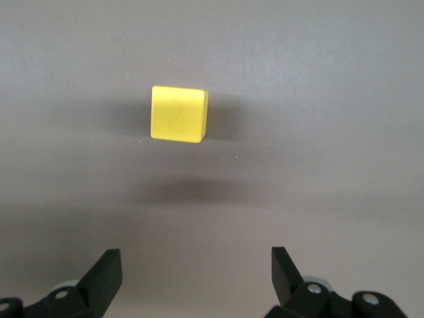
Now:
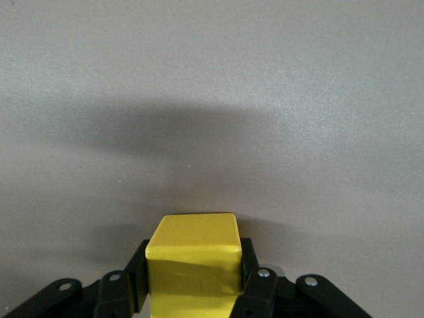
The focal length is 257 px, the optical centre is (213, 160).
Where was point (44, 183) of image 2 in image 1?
[82, 80]
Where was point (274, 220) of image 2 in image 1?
[226, 88]
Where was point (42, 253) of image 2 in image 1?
[85, 127]
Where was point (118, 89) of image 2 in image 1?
[121, 12]
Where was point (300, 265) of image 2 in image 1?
[246, 117]
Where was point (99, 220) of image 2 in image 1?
[118, 101]
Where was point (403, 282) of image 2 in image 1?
[311, 122]
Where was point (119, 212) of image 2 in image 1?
[130, 94]
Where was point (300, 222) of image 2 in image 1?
[242, 88]
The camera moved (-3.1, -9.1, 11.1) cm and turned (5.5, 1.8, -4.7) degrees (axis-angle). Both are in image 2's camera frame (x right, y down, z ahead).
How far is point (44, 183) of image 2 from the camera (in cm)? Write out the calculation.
Same point in image 1: (82, 80)
Lens distortion: small
Corrected for the turn = (82, 80) rotated by (-5.5, -1.8, 4.7) degrees = (81, 95)
Shift in y = 95 − 183 = -88 px
Pixels from centre = 95 − 160 = -65 px
Depth = (focal length × move down − pixels from centre × move ahead) / shift = (257 × (-9.1) − (-65) × 11.1) / (-88) = (-2338.7 − (-721.5)) / (-88) = -1617.2 / (-88) = 18.4 cm
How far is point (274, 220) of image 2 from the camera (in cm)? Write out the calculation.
Same point in image 1: (226, 88)
Lens distortion: small
Corrected for the turn = (226, 88) rotated by (-5.5, -1.8, 4.7) degrees = (222, 115)
Shift in y = 115 − 220 = -105 px
Pixels from centre = 115 − 160 = -45 px
Depth = (focal length × move down − pixels from centre × move ahead) / shift = (257 × (-9.1) − (-45) × 11.1) / (-105) = (-2338.7 − (-499.5)) / (-105) = -1839.2 / (-105) = 17.5 cm
